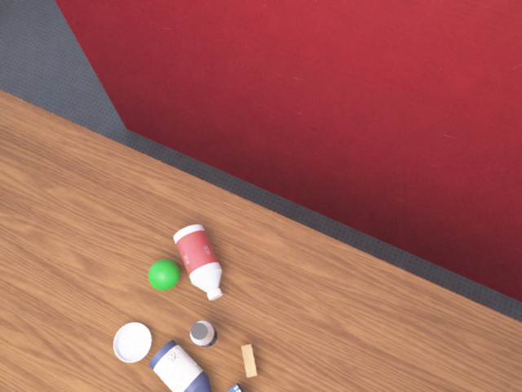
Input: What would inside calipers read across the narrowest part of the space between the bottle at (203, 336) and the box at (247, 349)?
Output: 5.5 cm
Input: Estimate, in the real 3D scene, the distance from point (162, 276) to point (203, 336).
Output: 17.6 cm
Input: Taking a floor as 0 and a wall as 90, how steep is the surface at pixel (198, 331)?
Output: 0°
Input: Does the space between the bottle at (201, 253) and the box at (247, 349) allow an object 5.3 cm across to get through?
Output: Yes
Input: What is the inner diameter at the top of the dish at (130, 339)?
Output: 7.4 cm
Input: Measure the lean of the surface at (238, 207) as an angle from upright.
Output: 90°
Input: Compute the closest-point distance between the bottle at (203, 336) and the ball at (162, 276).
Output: 10.3 cm
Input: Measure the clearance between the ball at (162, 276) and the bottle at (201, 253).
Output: 1.5 cm
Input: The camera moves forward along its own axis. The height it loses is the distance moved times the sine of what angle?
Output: 67°
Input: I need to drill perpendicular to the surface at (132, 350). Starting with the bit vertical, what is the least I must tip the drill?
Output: 0°
